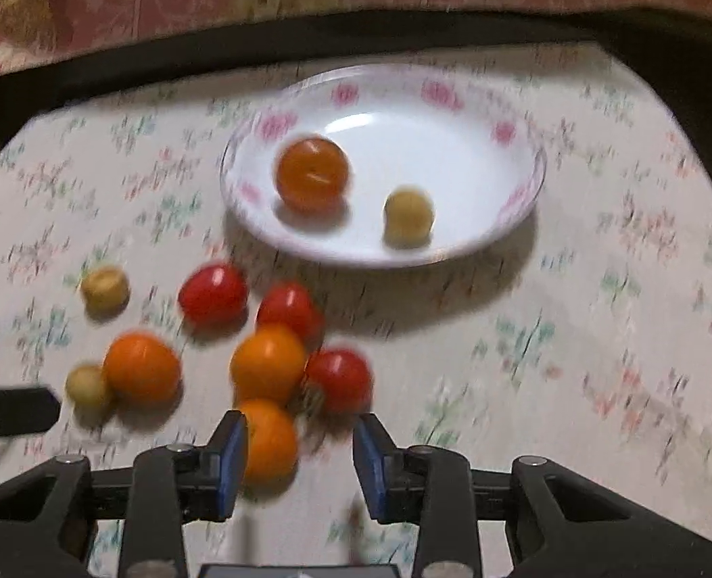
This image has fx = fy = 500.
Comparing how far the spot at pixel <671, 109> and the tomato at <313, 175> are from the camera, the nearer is the tomato at <313, 175>.
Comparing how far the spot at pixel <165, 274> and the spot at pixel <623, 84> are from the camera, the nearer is the spot at pixel <165, 274>.
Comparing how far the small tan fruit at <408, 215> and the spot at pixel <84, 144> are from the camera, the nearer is the small tan fruit at <408, 215>.
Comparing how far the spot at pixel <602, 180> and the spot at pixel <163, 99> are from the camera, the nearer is the spot at pixel <602, 180>.
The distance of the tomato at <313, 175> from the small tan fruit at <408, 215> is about two inches.
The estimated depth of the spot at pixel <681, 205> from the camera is eleven inches.
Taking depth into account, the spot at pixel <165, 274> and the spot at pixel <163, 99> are eight inches apart.
